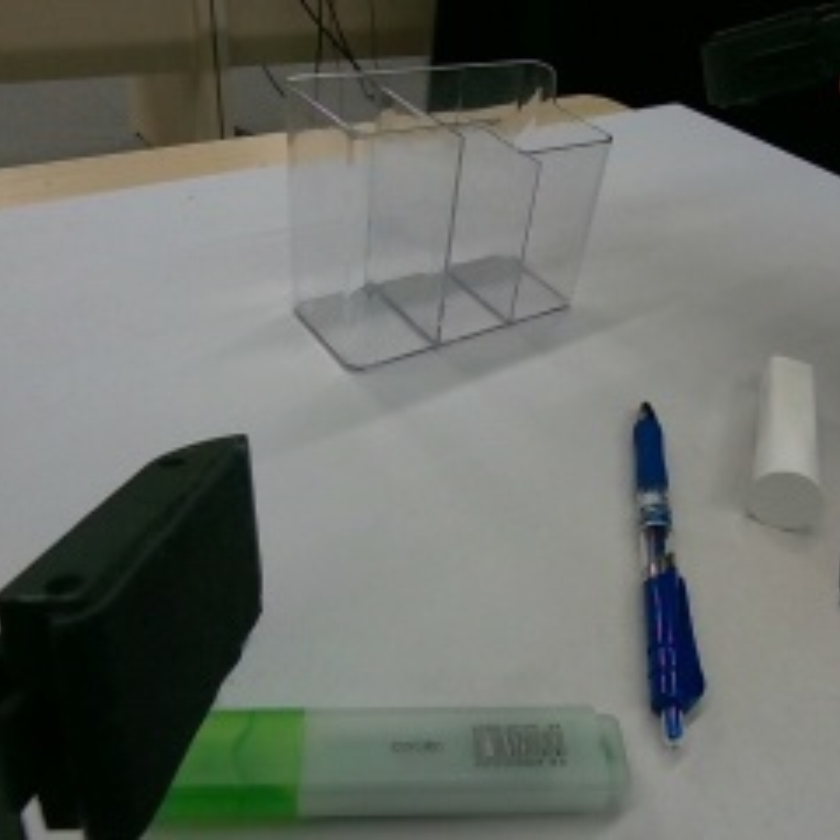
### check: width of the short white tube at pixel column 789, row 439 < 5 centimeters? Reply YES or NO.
YES

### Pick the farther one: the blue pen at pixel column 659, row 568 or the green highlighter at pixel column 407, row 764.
the blue pen

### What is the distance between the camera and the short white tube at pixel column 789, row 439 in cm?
28.4 centimeters

